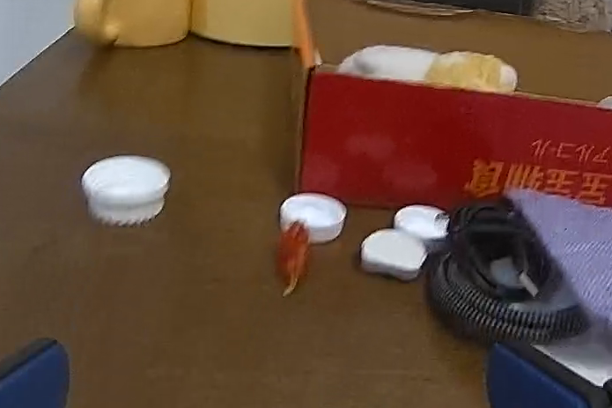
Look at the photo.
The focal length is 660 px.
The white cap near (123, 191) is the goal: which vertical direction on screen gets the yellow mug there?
down
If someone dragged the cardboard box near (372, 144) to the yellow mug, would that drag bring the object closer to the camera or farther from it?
farther
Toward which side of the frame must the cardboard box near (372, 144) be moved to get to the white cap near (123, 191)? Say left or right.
left
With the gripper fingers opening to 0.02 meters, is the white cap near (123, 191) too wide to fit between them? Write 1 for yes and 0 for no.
1
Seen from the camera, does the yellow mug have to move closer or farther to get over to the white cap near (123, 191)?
closer
